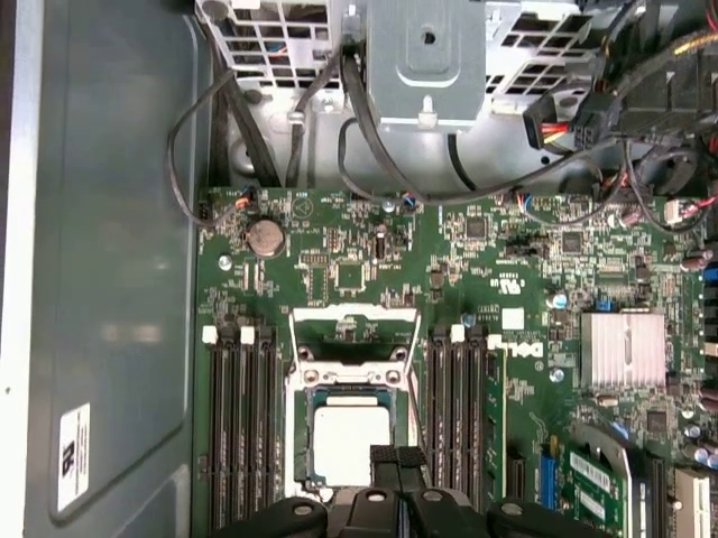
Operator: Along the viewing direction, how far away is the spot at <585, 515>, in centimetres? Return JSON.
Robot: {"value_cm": 21.5}
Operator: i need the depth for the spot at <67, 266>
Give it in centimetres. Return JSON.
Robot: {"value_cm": 14.0}
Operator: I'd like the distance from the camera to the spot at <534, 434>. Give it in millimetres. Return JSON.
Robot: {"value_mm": 259}
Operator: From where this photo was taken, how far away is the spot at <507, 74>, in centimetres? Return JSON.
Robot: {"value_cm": 24.7}
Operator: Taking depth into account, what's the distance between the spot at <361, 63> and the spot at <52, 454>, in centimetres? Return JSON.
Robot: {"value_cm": 19.2}
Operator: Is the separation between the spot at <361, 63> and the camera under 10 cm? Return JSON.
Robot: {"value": false}
